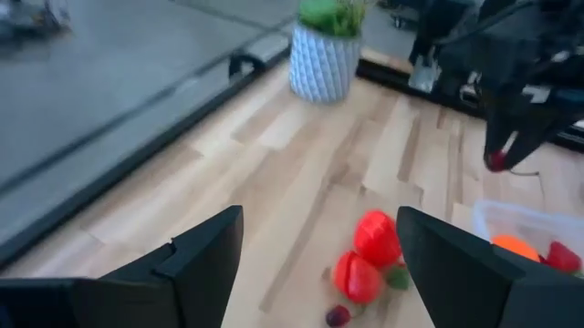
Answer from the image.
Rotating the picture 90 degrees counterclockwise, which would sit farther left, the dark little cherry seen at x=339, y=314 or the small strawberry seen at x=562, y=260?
the small strawberry
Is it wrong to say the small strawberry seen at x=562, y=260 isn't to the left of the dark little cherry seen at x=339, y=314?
no
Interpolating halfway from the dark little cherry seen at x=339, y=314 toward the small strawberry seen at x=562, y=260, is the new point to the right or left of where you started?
right
